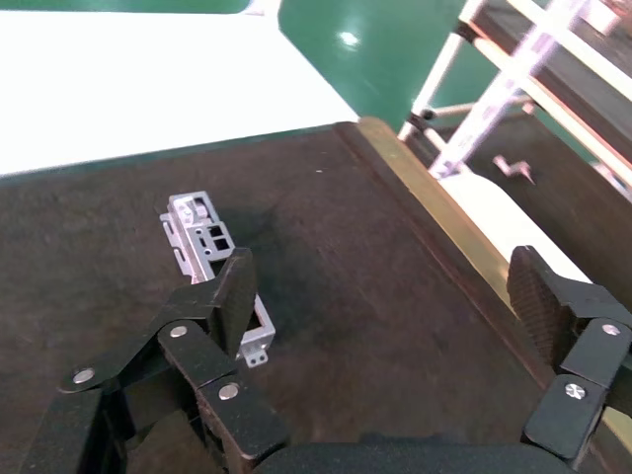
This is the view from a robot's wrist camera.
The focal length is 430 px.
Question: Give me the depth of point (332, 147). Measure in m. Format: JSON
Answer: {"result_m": 0.429}

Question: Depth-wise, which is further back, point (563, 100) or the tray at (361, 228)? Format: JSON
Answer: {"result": "point (563, 100)"}

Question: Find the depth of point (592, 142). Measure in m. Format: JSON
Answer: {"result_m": 0.802}

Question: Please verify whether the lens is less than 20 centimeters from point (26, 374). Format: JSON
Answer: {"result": false}

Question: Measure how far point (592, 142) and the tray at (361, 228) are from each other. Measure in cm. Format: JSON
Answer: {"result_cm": 68.7}

